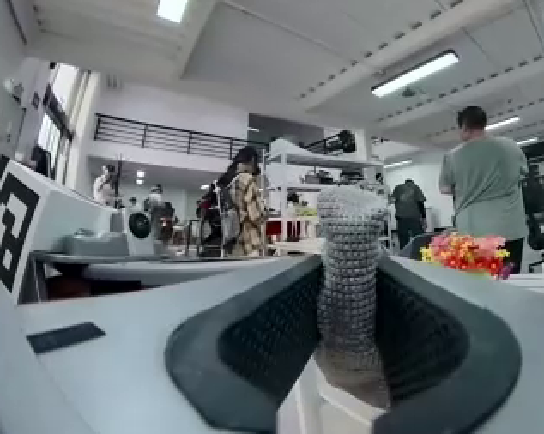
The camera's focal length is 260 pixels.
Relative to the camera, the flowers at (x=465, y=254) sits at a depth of 0.4 m.
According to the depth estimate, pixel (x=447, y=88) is 3.2 m from the camera.
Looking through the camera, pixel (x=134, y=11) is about 2.1 m away.
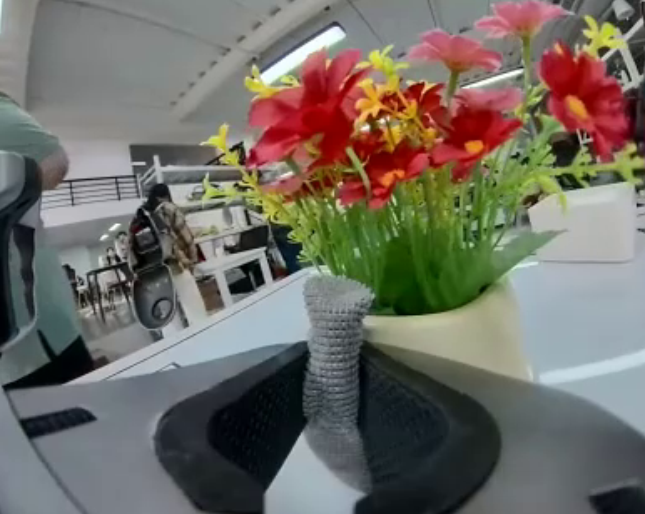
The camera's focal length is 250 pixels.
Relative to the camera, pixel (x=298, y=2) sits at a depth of 1.6 m.
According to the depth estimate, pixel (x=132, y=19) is 1.3 m from the camera.
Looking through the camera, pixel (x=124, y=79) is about 2.0 m away.
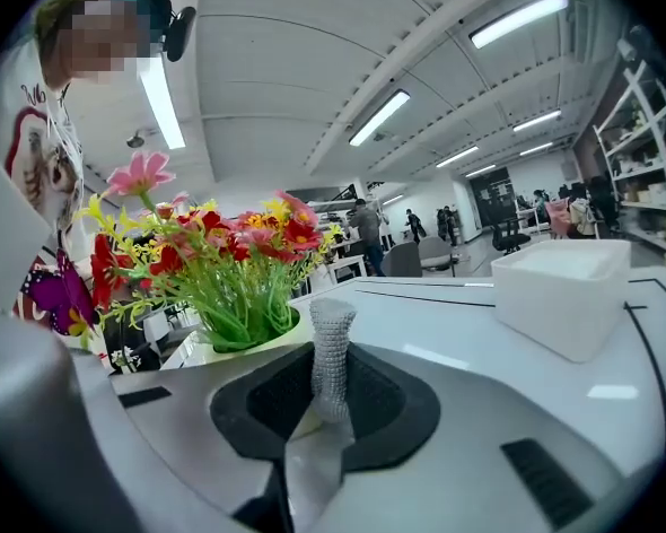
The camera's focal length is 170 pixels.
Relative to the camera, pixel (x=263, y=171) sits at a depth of 3.2 m.
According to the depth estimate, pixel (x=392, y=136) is 2.5 m from the camera.
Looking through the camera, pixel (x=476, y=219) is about 4.7 m away.
